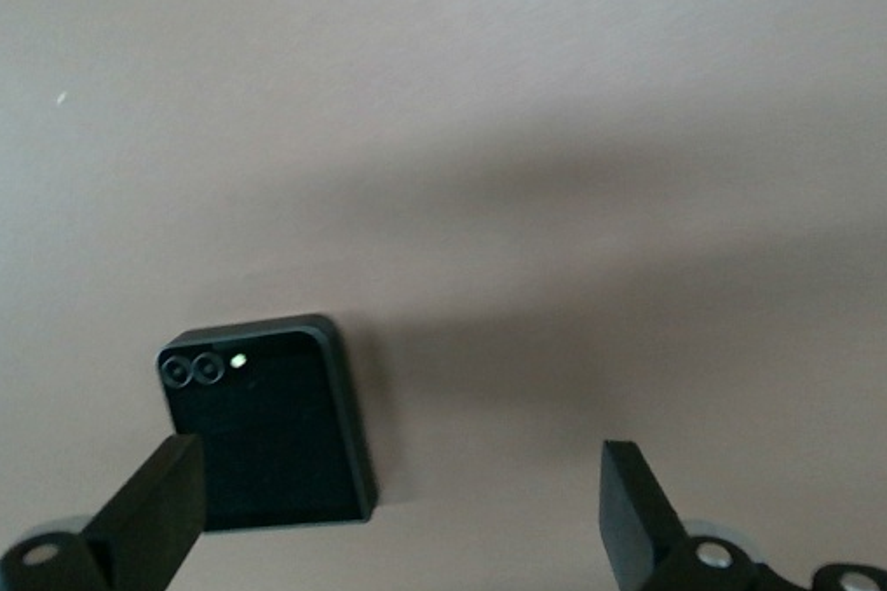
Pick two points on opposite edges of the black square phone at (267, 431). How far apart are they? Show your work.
True span ≈ 8.3 cm
Endpoints: (243, 324), (288, 523)
Span in the image = √((288 - 243)² + (523 - 324)²) = 204 px
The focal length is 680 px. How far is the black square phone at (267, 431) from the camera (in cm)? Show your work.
Distance from the camera = focal length · true span / span in the image = 680 · 8.3 / 204 = 27.7 cm
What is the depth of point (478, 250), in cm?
24.6
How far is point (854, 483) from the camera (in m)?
0.24
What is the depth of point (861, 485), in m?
0.24
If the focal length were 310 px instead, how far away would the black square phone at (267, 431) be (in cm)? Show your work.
Distance from the camera = focal length · true span / span in the image = 310 · 8.3 / 204 = 12.6 cm
